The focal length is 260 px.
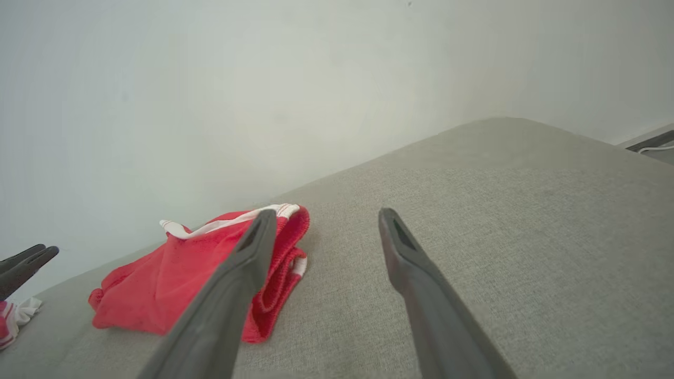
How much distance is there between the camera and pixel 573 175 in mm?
235

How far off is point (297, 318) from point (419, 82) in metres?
0.49

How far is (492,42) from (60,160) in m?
0.89

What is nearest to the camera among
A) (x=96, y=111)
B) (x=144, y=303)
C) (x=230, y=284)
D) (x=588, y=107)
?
(x=230, y=284)

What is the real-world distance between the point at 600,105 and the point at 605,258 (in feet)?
1.99

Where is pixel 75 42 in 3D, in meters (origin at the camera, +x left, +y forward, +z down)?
(0.459, 0.417, -0.291)

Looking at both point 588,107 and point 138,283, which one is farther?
point 588,107

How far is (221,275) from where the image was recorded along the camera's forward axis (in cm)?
7.8

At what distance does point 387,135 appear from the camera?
54.6 cm

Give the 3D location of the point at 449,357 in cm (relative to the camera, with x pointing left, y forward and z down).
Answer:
(-2.4, 5.5, 3.2)

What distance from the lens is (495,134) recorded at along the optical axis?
0.36 m

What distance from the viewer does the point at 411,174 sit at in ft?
1.06

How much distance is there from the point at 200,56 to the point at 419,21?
0.40 meters

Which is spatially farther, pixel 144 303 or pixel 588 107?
pixel 588 107

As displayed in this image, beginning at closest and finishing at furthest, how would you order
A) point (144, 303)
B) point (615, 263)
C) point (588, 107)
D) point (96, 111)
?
point (615, 263)
point (144, 303)
point (96, 111)
point (588, 107)

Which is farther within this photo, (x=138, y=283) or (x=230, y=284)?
(x=138, y=283)

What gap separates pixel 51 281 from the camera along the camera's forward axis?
2.113ft

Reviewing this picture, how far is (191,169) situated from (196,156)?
0.03 meters

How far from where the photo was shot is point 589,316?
141 mm

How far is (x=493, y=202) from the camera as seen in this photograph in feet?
0.77

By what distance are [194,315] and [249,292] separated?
20 mm

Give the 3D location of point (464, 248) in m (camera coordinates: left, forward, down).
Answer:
(-0.100, 0.205, 0.030)

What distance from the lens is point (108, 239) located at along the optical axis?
1.969ft
